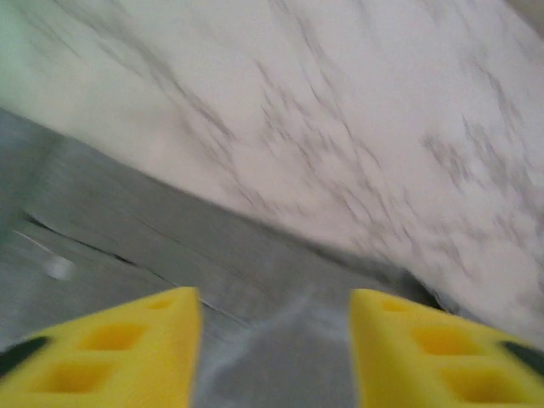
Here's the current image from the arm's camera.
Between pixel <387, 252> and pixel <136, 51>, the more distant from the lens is pixel <387, 252>.
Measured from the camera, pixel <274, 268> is two hundred thirty-four millimetres away.
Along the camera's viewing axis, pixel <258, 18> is two hundred twenty-five millimetres out.
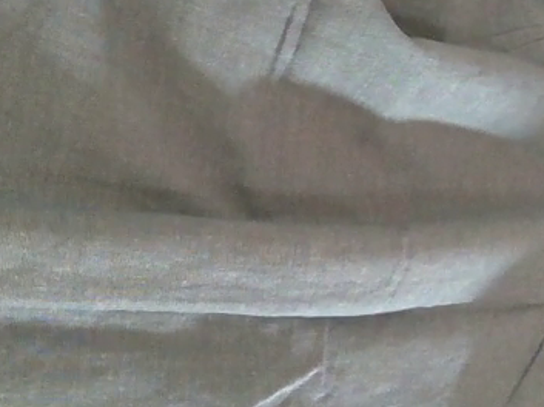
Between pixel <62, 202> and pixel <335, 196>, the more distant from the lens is pixel <335, 196>.
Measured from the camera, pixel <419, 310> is two hundred sixty-nine millimetres away.
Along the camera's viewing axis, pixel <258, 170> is two hundred twenty-seven millimetres out.
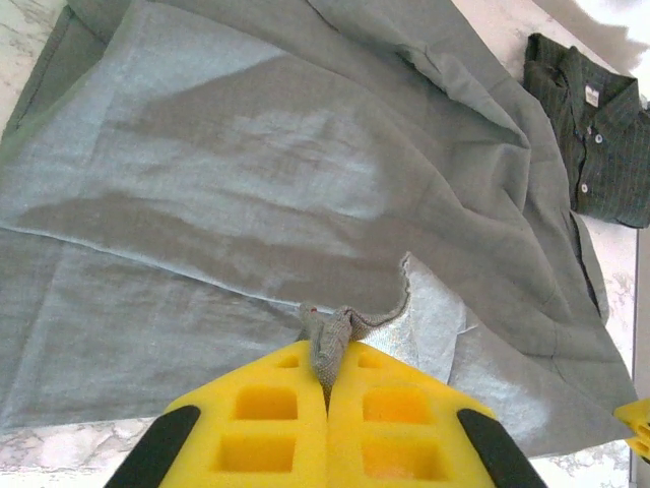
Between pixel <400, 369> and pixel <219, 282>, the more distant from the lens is pixel <219, 282>.
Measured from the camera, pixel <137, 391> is two hundred eighty-two millimetres away.
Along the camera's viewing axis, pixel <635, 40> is six hundred fifteen millimetres out.
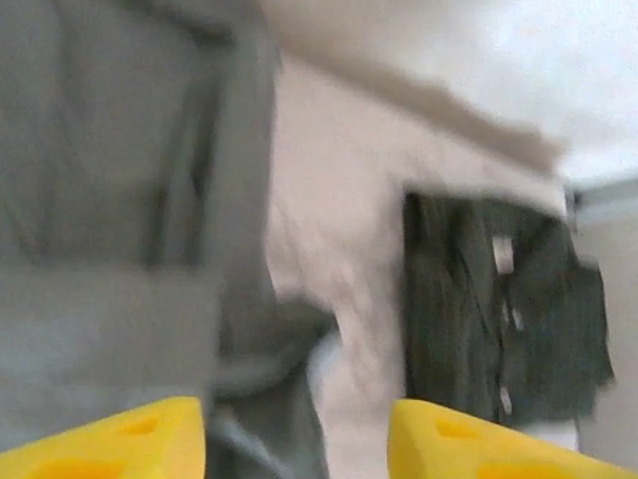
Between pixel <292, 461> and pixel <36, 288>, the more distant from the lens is pixel <292, 461>.
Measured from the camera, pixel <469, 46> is four hundred thirty-eight millimetres away.
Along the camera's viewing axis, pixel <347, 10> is three hundred ninety-four millimetres out.
